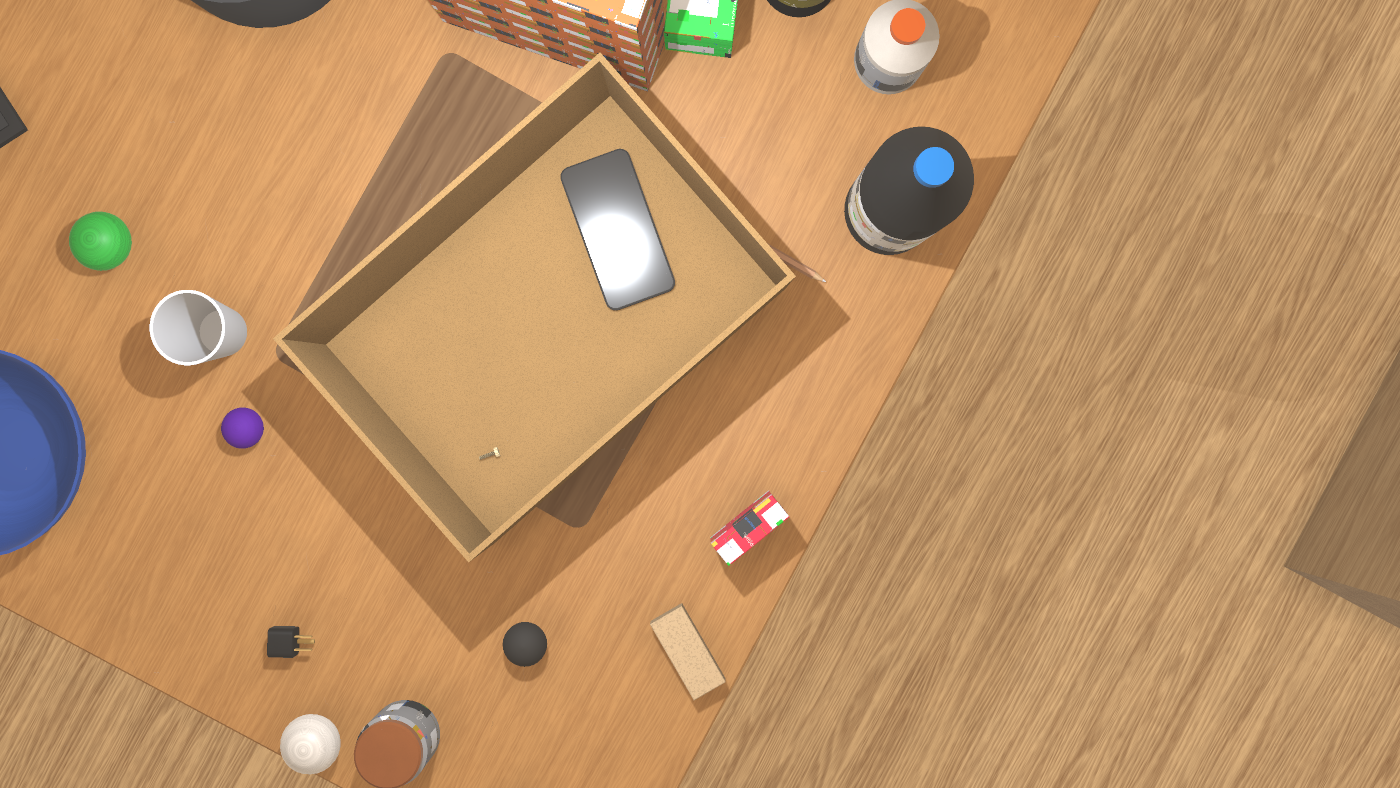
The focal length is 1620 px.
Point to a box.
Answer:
(687, 651)

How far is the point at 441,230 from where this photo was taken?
5.015ft

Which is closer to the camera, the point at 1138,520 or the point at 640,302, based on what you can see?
the point at 640,302

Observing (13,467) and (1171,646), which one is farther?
(1171,646)

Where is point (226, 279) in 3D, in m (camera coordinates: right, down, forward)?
(-0.464, -0.112, 1.585)

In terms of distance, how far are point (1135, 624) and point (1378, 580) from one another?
0.422m

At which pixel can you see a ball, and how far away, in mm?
[100, 241], 1530 mm

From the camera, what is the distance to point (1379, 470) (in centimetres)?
234.4

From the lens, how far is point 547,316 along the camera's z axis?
1582mm

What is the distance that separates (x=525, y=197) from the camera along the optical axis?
158.2cm

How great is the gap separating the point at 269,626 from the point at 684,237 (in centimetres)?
55.7

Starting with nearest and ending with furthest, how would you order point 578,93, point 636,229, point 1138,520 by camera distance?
point 578,93
point 636,229
point 1138,520

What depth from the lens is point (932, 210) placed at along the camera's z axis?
132.5cm

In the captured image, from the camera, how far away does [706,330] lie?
1582mm

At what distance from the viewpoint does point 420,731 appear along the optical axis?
1506 mm

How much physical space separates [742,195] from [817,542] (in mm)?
1021

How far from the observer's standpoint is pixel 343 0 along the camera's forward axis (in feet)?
5.199

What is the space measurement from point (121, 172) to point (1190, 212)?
1.612m

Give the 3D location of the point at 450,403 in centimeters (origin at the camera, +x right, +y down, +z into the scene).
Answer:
(-24.4, 0.9, 158.2)
